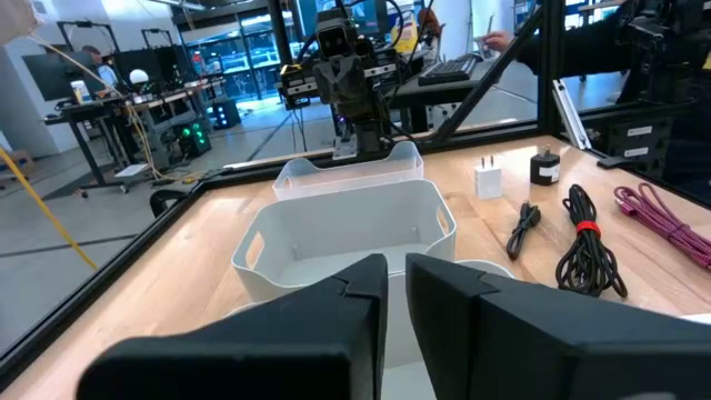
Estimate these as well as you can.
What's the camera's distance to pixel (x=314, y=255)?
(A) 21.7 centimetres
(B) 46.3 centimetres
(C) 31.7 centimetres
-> B
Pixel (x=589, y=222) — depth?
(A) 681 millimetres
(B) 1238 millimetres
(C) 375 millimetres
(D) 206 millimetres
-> C
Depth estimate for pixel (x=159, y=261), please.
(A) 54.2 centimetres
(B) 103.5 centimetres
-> A
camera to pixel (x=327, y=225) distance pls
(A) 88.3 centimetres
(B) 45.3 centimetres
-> B
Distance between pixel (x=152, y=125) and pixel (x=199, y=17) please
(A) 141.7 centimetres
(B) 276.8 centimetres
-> A
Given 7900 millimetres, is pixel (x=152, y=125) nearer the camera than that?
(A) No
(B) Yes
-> B
